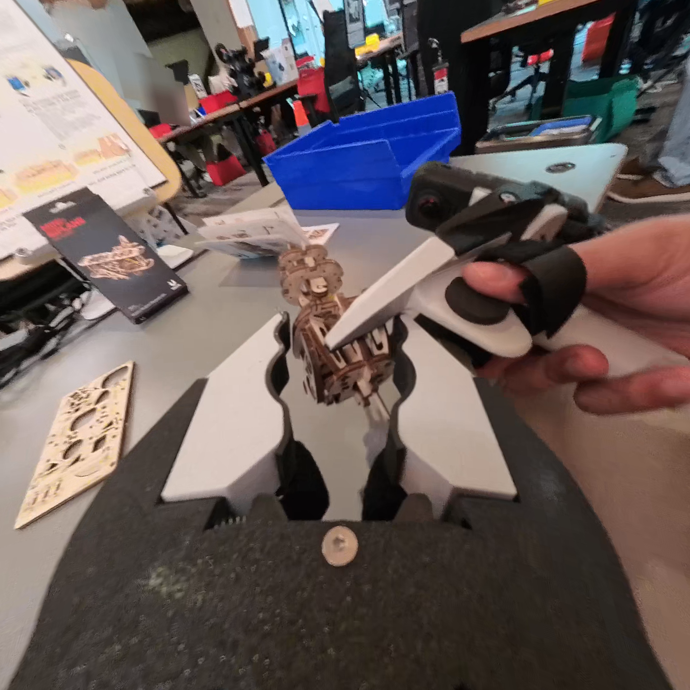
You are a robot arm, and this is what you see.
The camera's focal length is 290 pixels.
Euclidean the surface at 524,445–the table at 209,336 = 37.2 centimetres.
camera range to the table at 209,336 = 37.1 centimetres.
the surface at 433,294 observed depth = 12.0 centimetres.
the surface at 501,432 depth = 7.5 centimetres.
